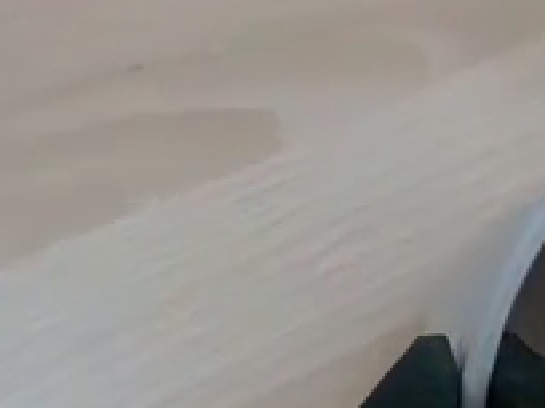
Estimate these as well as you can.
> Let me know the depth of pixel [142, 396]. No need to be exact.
Approx. 21 cm.
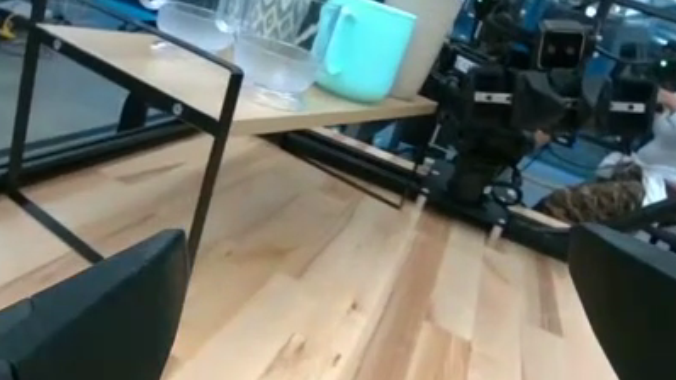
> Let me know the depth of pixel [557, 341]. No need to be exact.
Approx. 54 cm.
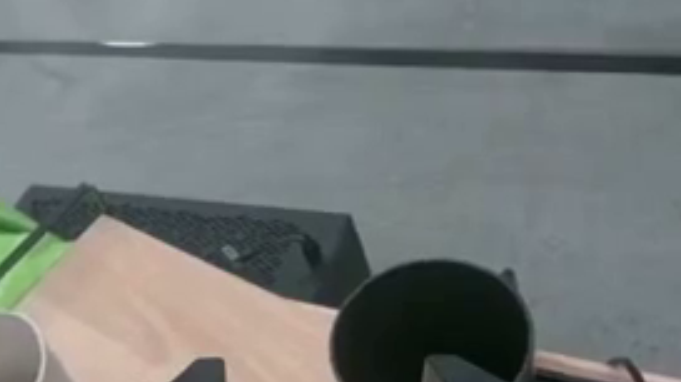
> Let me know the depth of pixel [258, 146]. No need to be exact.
Approx. 222 cm.
